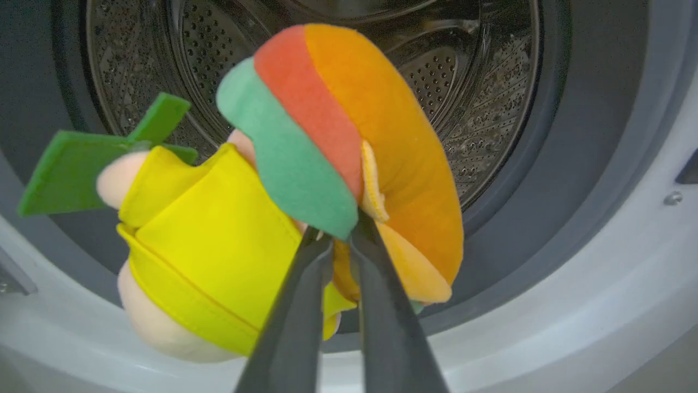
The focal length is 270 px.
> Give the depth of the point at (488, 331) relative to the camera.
0.215 m
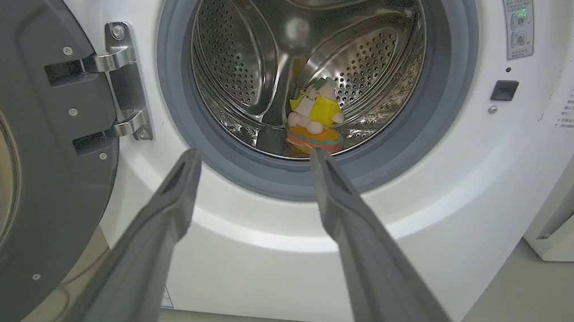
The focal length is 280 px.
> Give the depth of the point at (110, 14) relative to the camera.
0.259 m
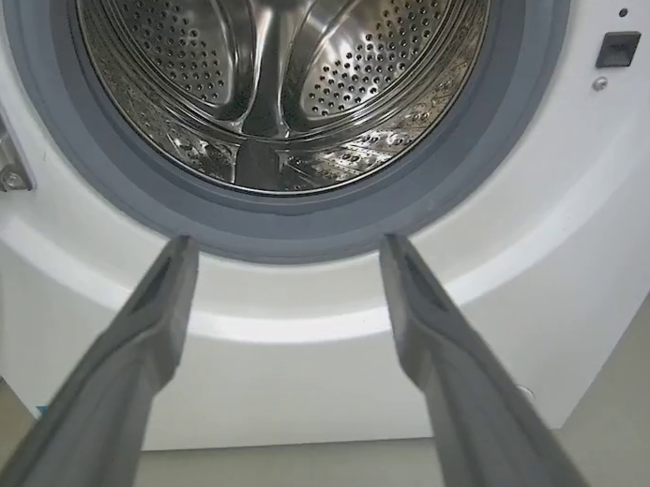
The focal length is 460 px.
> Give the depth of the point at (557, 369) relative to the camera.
0.487 m
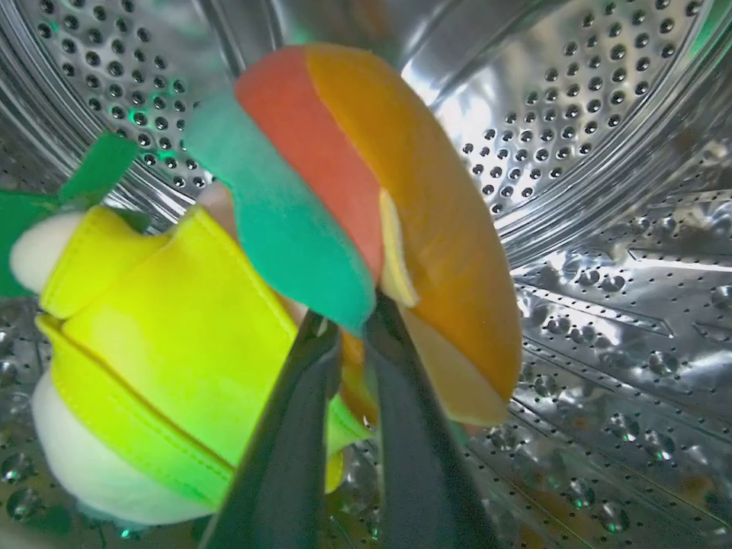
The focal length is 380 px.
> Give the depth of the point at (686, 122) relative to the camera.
0.268 m
